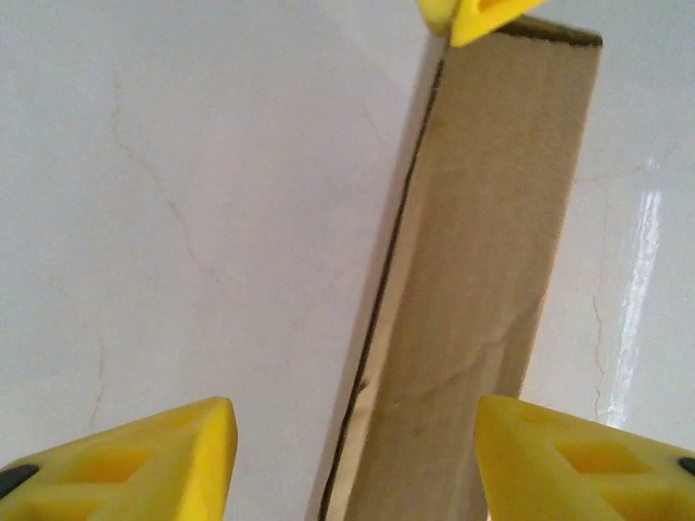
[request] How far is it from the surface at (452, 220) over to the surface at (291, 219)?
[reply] Best guess: 0.196 meters.
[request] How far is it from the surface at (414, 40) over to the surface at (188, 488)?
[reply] Best guess: 0.320 meters.
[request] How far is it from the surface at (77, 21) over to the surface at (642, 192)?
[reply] Best guess: 0.467 meters.
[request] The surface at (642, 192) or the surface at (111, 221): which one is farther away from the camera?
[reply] I think the surface at (111, 221).
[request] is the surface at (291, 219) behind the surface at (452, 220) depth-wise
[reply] yep
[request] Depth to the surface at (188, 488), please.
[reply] 0.070 meters, roughly.
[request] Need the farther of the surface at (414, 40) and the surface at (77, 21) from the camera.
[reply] The surface at (77, 21) is further away.
